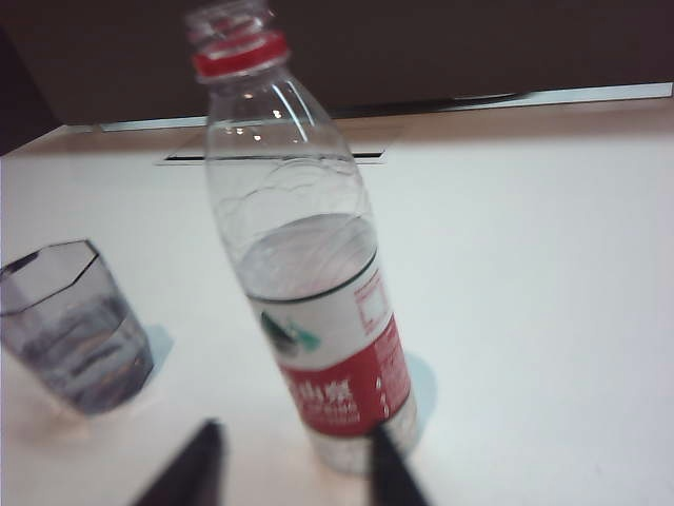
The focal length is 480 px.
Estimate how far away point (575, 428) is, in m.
0.254
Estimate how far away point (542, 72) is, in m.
0.577
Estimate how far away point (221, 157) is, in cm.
16.8
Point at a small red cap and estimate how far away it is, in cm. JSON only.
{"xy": [272, 46], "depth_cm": 15.0}
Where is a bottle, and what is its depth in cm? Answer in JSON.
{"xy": [289, 197], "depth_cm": 17.0}
